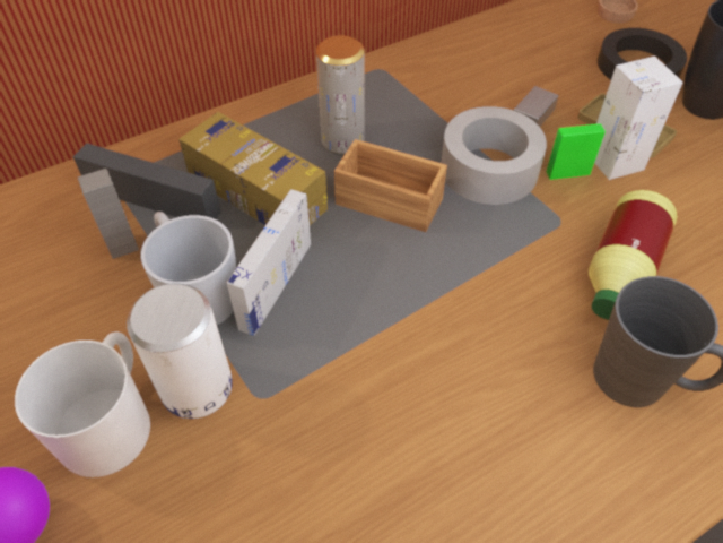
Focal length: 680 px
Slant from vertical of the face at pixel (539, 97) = 90 degrees
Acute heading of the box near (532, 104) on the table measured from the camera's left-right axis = 55 degrees
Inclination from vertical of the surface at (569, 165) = 0 degrees
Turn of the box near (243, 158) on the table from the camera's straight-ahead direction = 52 degrees
